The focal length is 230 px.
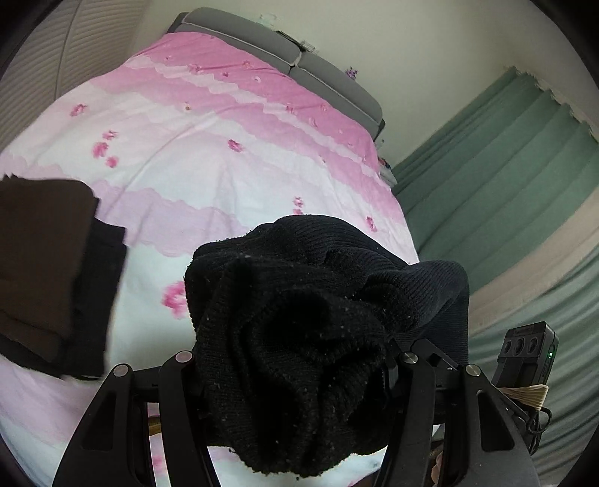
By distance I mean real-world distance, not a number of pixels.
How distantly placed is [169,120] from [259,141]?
0.31 m

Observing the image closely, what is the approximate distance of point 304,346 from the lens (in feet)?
0.25

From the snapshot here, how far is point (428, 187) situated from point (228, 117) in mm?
1866

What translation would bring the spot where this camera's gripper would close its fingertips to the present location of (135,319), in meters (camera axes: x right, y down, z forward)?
(-0.265, 0.073, 0.170)

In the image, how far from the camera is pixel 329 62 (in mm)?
1325

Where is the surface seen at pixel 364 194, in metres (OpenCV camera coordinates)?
(0.307, -0.271, 0.987)

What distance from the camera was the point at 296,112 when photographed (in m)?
1.03

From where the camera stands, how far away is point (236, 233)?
1.591 feet

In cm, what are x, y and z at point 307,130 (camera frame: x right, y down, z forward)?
(5.6, -60.4, 100.8)

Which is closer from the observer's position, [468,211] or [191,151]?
[191,151]

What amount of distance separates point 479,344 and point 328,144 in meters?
1.75

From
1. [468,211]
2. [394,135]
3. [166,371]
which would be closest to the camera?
[166,371]

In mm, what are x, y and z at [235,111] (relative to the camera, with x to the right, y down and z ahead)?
(-226, -527, 715)

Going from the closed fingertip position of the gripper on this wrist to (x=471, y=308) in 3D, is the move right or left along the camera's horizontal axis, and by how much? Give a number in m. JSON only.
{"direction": "right", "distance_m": 1.315}

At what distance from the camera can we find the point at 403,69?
140.1 centimetres

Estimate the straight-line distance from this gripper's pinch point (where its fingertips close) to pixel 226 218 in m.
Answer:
0.40

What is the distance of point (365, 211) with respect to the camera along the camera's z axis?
0.90 meters

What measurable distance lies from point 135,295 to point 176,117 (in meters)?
0.55

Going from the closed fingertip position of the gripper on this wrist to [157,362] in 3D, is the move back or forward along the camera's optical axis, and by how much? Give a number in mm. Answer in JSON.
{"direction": "forward", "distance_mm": 154}

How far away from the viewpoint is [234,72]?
2.814ft

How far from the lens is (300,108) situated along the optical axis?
107.1 centimetres

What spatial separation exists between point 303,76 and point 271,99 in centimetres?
65.5

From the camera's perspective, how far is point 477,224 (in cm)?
141.3

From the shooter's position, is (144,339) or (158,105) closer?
(144,339)

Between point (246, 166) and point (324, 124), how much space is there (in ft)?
2.67

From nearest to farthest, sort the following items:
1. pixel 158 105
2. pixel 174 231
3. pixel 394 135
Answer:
pixel 174 231 < pixel 158 105 < pixel 394 135

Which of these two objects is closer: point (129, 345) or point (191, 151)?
point (129, 345)
